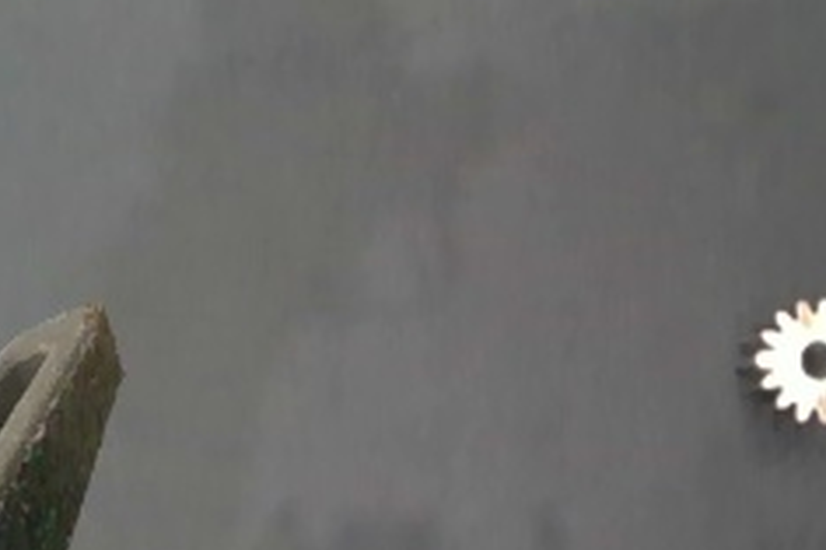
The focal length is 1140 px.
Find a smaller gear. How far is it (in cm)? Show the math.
Location: (820, 355)
Edge pixels: (815, 303), (815, 418)
Apparent size = 418 - 303 = 115 px
Actual size ≈ 4.7 cm
Distance from the camera = focal length · actual size / apparent size = 1140 · 4.7 / 115 = 46.6 cm
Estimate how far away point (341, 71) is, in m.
0.486
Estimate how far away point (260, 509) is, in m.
0.471
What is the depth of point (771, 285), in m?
0.493
